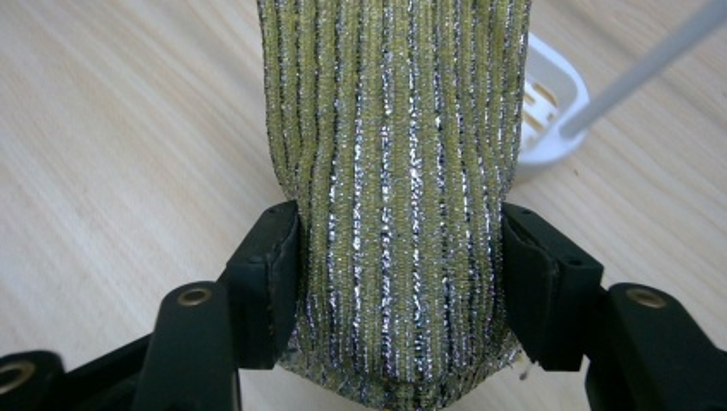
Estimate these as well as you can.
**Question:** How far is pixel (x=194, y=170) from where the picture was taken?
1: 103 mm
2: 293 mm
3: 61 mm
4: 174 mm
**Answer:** 4

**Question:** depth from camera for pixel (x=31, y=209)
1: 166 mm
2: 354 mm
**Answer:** 1

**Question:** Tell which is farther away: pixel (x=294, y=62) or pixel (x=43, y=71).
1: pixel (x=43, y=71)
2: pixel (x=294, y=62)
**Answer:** 1

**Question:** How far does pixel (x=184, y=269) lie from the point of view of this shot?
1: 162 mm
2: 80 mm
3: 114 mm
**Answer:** 1

